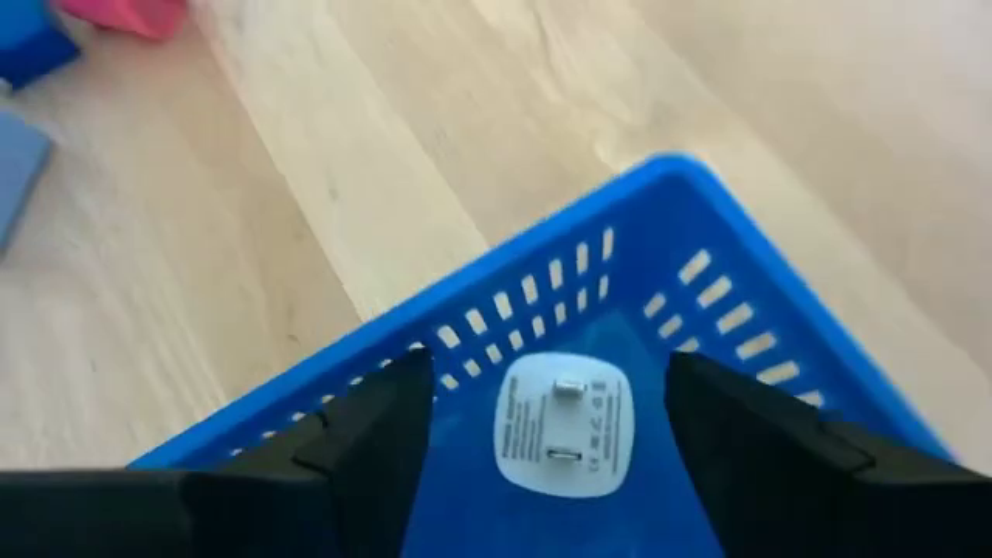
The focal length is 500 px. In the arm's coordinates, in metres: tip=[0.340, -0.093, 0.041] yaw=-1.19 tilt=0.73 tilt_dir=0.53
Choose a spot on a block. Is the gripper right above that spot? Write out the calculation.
Block: pixel (39, 47)
Spot straight below the gripper: (551, 390)
Offset right in the picture ≈ -0.194 m
Offset up in the picture ≈ 0.131 m
Picture right, in the arm's axes = (cos(yaw), sin(yaw)) = (cos(-1.19), sin(-1.19)) = (0.372, -0.928)
Picture up, in the arm's axes = (-sin(yaw), cos(yaw)) = (0.928, 0.372)
Move = offset right * picture right + offset up * picture up = -0.194 * (0.372, -0.928) + 0.131 * (0.928, 0.372) = (0.049, 0.229) m
Goal = tip + move = (0.340, -0.093) + (0.049, 0.229) = (0.389, 0.136) m
Length of the move = sqrt(0.049^2 + 0.229^2) = 0.234 m
Lined up (within 0.02 m)? 0.234 >= 0.02, so no
